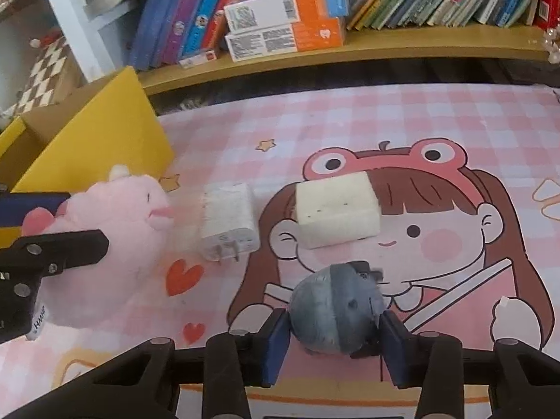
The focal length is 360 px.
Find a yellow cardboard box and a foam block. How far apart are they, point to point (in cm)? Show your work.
Yellow cardboard box: pixel (66, 147), depth: about 22.2 cm
Foam block: pixel (337, 210), depth: about 23.6 cm
Gap across the image: about 21.9 cm
Depth gap = 23.6 - 22.2 = 1.4 cm
Straight-line distance = sqrt(gap across the image^2 + depth gap^2) = sqrt(21.9^2 + 1.4^2) = 21.9 cm
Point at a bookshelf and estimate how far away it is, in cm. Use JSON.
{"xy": [477, 40], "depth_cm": 36.9}
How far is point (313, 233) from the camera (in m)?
0.242
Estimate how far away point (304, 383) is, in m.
0.192
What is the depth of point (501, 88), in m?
0.359
